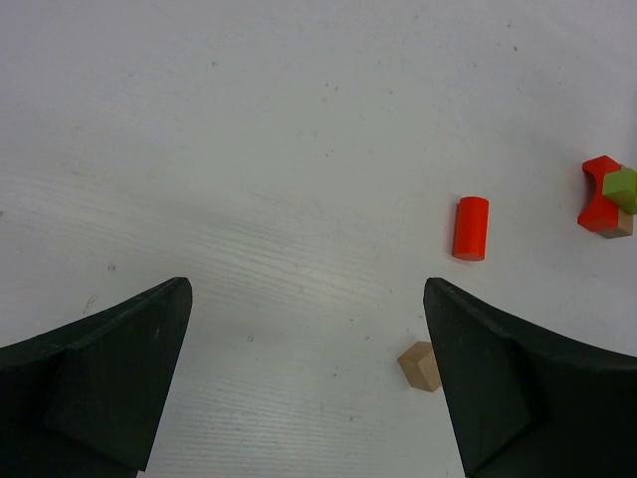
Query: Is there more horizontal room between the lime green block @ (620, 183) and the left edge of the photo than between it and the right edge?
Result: yes
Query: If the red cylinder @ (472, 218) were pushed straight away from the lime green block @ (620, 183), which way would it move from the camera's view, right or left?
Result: left
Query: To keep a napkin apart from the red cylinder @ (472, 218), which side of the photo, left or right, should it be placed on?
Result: left
